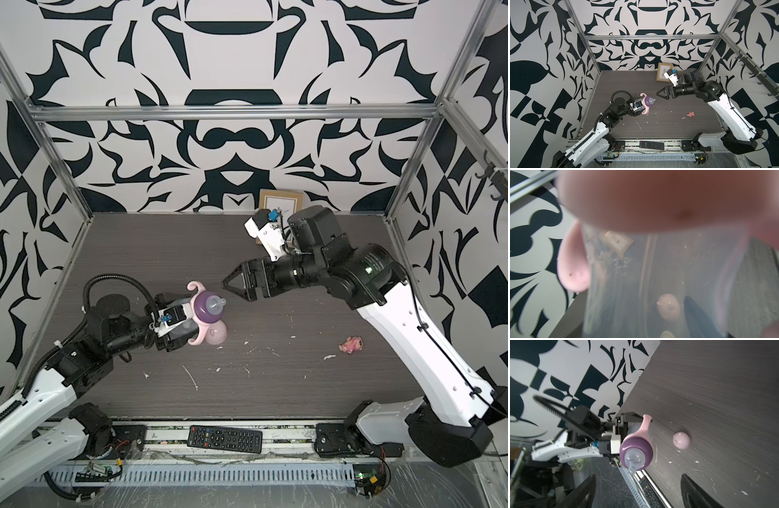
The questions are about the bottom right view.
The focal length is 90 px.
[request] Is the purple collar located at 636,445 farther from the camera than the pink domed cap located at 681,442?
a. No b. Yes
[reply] a
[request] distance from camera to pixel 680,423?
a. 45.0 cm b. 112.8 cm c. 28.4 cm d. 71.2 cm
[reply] a
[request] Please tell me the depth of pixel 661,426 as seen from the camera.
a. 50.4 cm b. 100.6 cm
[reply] a
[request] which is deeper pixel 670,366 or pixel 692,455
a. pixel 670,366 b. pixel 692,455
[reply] a
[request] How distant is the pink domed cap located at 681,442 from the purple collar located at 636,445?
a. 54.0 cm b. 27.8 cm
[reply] b
